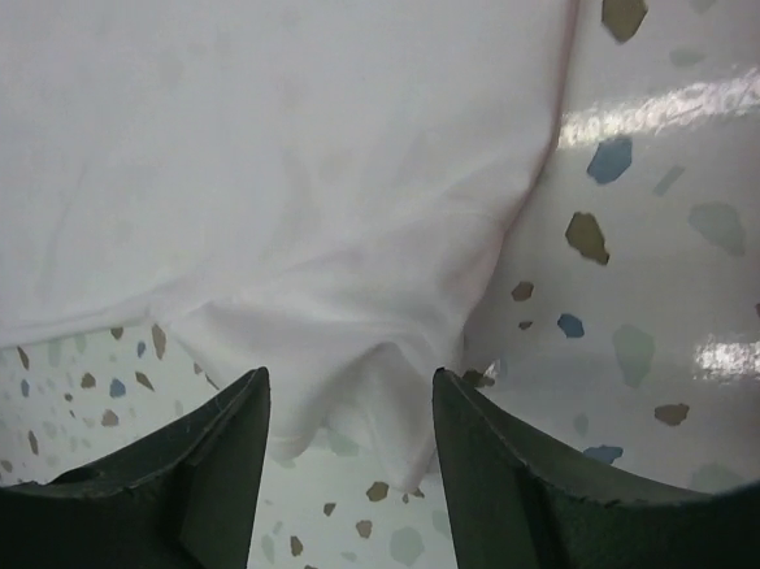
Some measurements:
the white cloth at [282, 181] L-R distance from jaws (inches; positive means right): -1.2
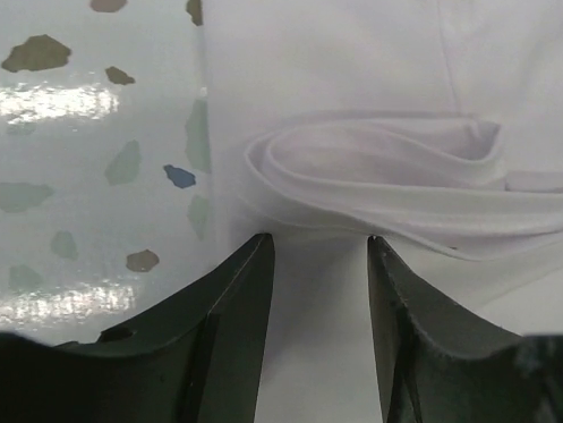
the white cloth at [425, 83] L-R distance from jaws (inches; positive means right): +1.5
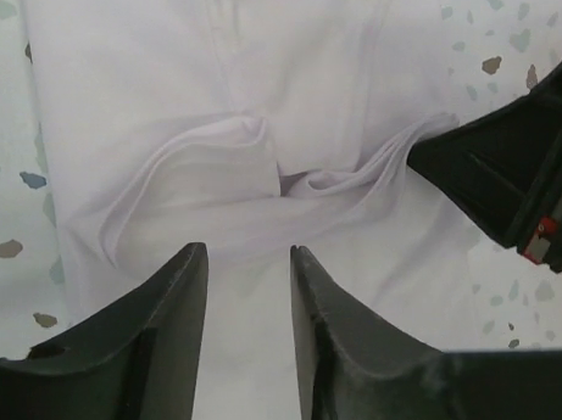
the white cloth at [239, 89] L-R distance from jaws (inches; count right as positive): -0.3
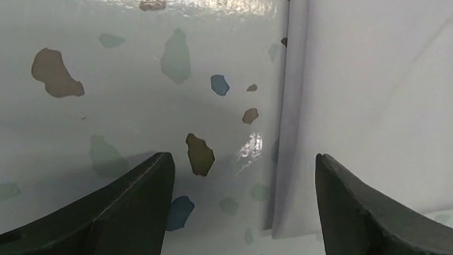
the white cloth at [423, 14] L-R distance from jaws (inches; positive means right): +4.0
